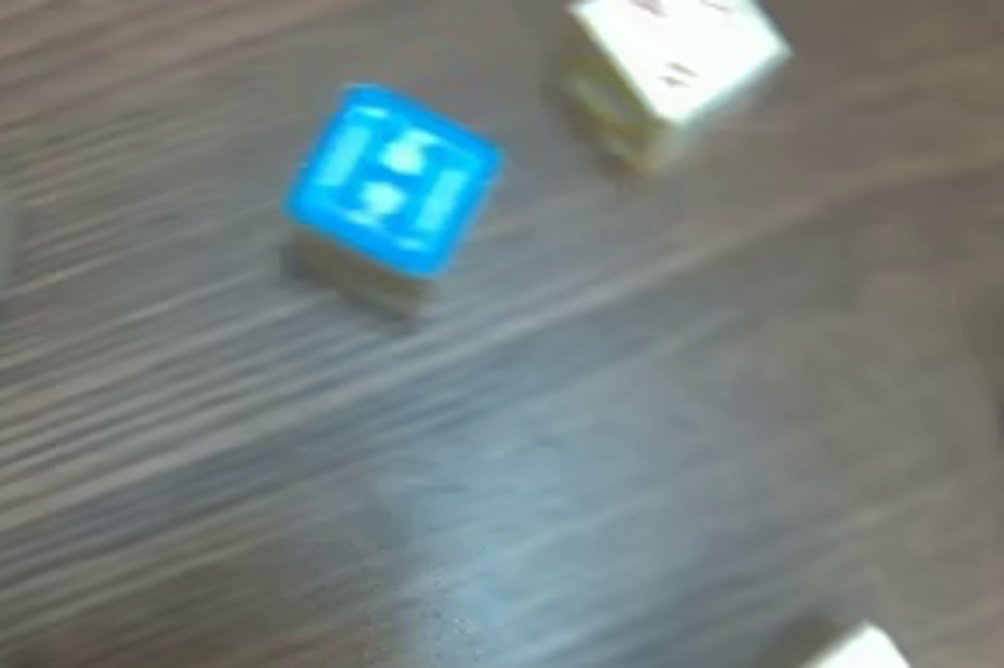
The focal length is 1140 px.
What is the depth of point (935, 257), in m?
0.256
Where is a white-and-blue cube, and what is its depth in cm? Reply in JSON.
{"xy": [400, 173], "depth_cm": 21.0}
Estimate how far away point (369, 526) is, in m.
0.231
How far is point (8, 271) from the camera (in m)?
0.232
